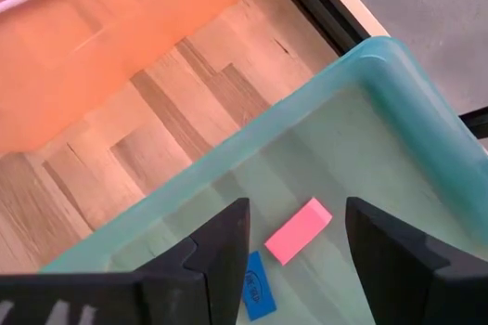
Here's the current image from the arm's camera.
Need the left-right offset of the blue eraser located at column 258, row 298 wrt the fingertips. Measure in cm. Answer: left 2.1 centimeters
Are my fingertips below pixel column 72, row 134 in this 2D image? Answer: yes
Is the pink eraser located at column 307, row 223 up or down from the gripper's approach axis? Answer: down
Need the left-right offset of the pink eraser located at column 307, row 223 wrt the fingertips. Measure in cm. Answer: right 1.4 centimeters
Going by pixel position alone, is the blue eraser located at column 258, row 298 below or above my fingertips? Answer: below
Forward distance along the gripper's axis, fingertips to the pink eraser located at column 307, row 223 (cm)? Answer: 9.5 centimeters
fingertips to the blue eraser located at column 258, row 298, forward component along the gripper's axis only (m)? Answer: 0.066 meters
